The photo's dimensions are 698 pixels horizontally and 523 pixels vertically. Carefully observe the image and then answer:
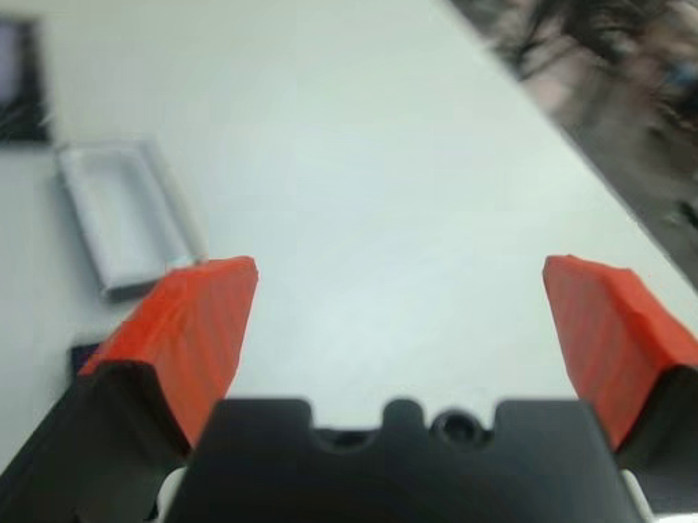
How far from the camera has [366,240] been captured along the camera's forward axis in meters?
0.316

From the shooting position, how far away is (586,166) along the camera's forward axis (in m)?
0.549

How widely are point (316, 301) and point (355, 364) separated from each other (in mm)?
49

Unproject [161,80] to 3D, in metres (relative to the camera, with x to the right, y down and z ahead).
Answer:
(-0.143, -0.138, 0.350)

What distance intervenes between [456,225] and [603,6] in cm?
265.7

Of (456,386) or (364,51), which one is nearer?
(456,386)

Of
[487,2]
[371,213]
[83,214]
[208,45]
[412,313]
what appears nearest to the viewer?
[83,214]

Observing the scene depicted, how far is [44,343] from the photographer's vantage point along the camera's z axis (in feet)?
0.670

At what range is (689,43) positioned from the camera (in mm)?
2746

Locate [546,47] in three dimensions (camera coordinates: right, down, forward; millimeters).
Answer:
(1322, -1434, 2757)

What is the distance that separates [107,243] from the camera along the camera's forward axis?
243 millimetres

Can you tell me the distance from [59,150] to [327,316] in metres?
0.174

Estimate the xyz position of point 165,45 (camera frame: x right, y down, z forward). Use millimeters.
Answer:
(-150, -178, 379)

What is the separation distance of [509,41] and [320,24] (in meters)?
2.790

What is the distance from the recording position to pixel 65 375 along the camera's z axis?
198 millimetres

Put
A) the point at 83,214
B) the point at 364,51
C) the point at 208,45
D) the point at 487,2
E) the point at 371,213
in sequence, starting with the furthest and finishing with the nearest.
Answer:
1. the point at 487,2
2. the point at 364,51
3. the point at 208,45
4. the point at 371,213
5. the point at 83,214

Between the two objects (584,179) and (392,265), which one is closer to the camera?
(392,265)

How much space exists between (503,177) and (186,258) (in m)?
0.350

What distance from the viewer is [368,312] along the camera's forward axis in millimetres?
276

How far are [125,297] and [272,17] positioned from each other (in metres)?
0.382

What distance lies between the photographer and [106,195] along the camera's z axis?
263 mm

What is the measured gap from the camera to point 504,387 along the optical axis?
273mm

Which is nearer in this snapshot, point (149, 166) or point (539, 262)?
point (149, 166)
